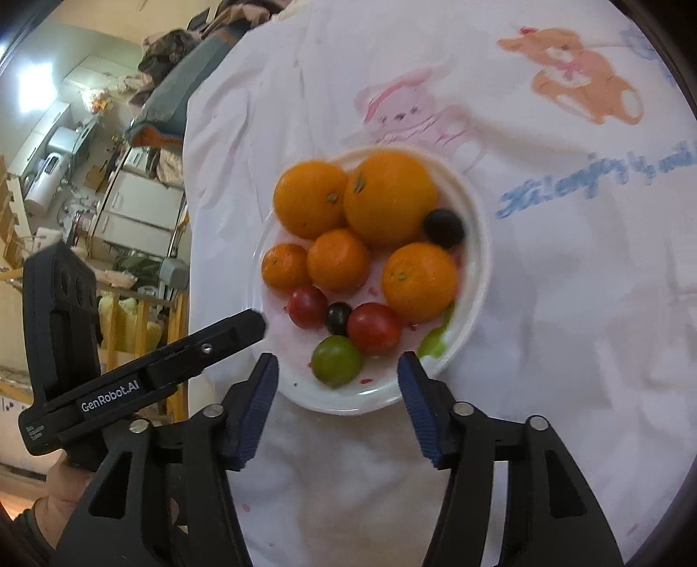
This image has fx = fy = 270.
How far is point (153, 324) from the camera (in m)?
1.550
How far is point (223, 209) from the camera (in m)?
0.310
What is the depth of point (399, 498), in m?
0.132
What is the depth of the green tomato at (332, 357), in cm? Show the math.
True size ≈ 3.1 cm
Opposite edges: (319, 343), (352, 380)
Apparent size = √((352 - 319)² + (380 - 343)²) = 50 px
Distance from the camera = focal length · true size / apparent size = 270 · 3.1 / 50 = 16.7 cm
